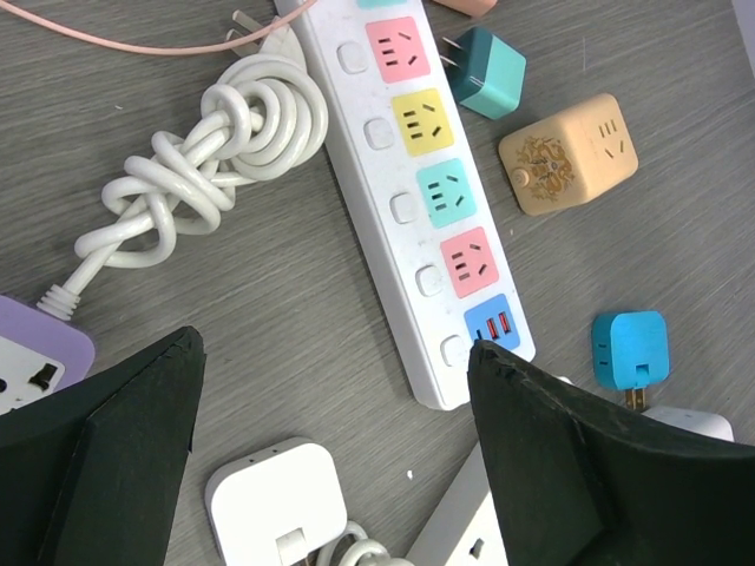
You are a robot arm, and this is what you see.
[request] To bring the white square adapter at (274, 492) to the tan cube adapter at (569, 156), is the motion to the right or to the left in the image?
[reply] Right
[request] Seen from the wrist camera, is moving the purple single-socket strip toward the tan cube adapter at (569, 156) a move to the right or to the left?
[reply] Right
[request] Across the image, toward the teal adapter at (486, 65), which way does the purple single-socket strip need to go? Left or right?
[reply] Right
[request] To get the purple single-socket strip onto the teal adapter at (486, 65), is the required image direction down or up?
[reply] Up
